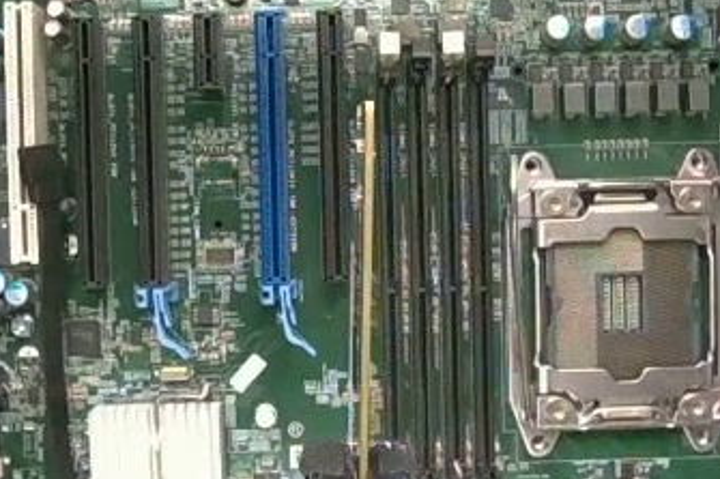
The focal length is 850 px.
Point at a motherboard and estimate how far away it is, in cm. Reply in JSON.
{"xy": [628, 336], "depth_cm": 28.4}
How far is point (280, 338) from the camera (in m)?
0.289
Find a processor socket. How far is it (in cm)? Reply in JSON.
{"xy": [617, 265], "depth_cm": 28.4}
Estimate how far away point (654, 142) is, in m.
0.285
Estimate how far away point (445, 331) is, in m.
0.285
